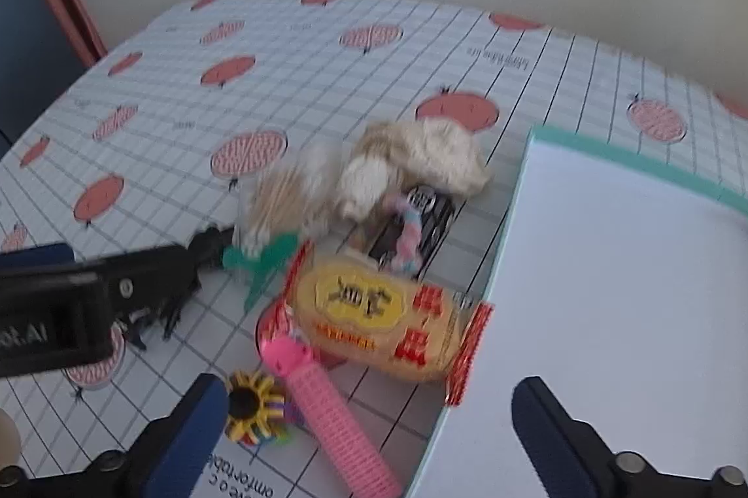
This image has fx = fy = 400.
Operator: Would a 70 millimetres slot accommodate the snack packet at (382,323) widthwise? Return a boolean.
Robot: true
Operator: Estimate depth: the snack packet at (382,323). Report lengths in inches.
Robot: around 6.9 inches
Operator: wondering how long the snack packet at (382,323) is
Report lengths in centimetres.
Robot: around 9.4 centimetres
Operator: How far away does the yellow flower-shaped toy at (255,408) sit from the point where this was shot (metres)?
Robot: around 0.175 metres
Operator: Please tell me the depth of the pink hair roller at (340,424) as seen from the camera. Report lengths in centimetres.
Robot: around 18.1 centimetres
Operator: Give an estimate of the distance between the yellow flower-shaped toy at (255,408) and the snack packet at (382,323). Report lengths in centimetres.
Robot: around 7.2 centimetres
